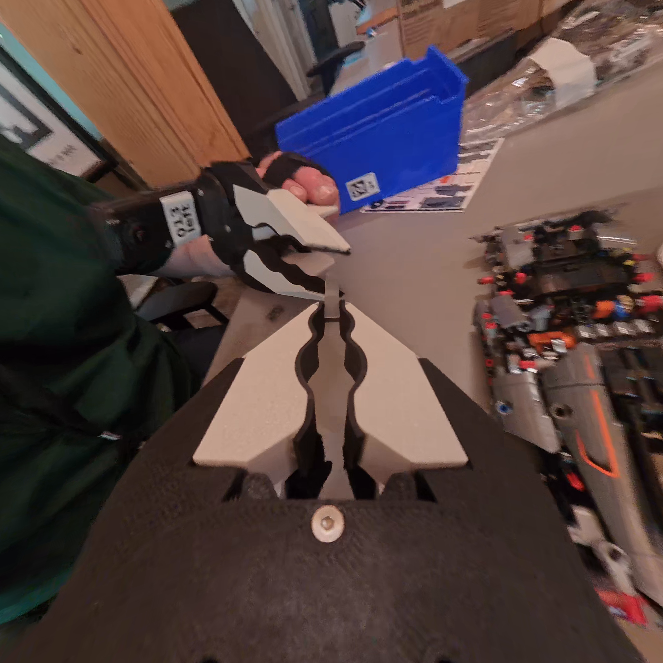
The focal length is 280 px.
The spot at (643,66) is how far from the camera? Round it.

0.34 metres

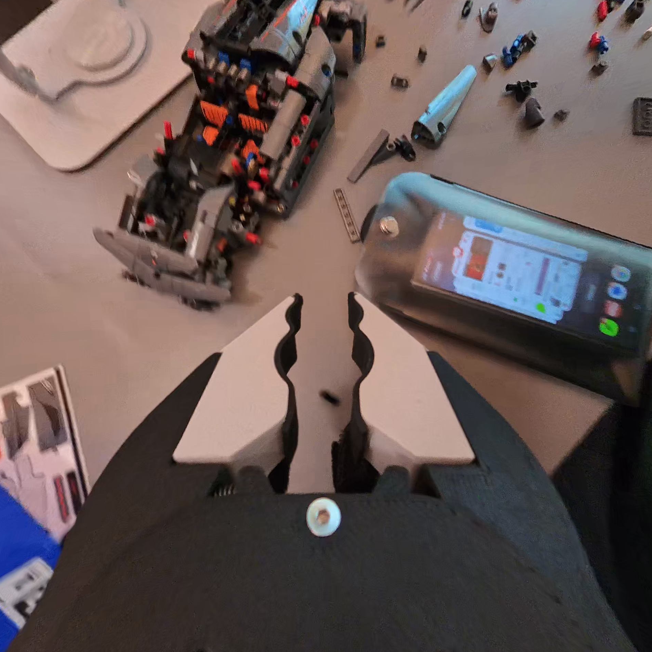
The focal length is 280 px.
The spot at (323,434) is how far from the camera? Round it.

0.20 metres

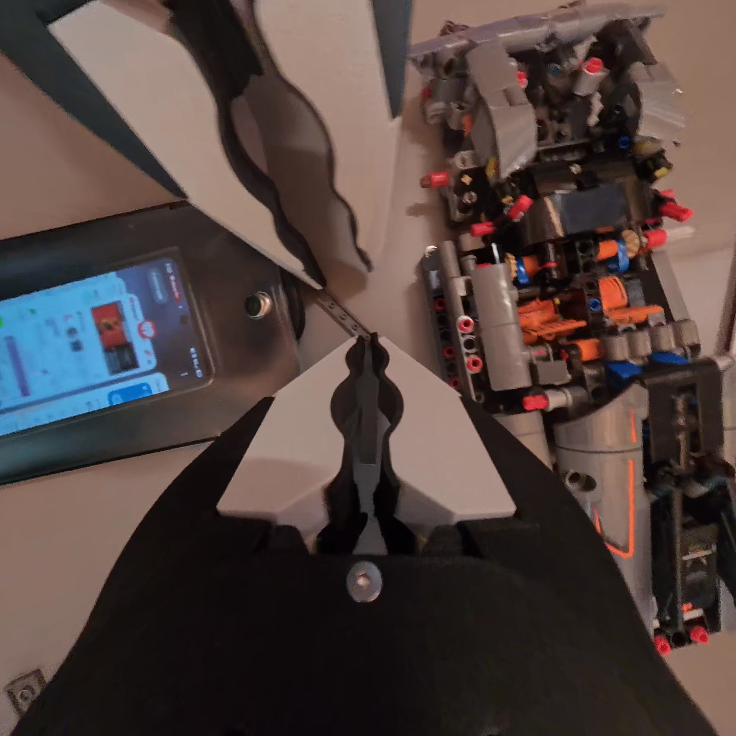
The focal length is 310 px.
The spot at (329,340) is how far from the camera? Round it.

0.16 metres

